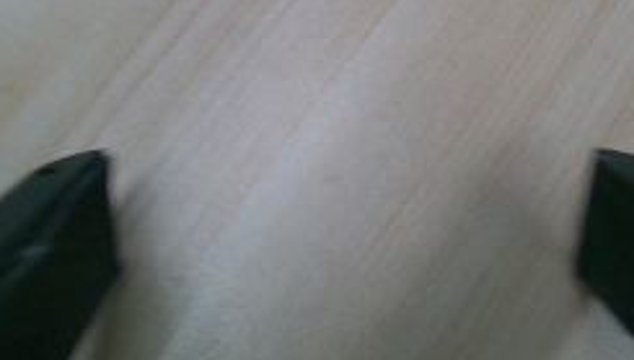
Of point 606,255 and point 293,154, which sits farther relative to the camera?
point 293,154

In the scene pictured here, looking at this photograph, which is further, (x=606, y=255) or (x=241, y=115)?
(x=241, y=115)

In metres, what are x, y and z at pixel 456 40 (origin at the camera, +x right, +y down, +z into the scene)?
(0.030, -0.030, 0.120)

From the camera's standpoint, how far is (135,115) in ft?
0.366

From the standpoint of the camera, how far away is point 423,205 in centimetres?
10.9

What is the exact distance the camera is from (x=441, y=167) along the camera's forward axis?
0.111 metres

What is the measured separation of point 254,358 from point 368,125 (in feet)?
0.161

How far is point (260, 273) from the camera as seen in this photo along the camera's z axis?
0.341 ft

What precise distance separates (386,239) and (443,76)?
0.037 m

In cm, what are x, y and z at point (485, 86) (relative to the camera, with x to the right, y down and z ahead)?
(3.5, -1.9, 11.7)

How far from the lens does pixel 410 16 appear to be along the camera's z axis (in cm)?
12.1

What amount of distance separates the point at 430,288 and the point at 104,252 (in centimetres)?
5.7

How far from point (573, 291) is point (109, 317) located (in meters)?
0.084

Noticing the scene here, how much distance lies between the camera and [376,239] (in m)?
0.107

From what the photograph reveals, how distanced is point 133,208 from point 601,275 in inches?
3.19

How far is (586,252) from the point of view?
0.320ft

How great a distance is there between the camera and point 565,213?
0.110 m

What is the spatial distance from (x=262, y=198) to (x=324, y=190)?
12mm

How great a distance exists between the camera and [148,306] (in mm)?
101

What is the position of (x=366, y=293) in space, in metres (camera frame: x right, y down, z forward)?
(0.009, 0.021, 0.104)
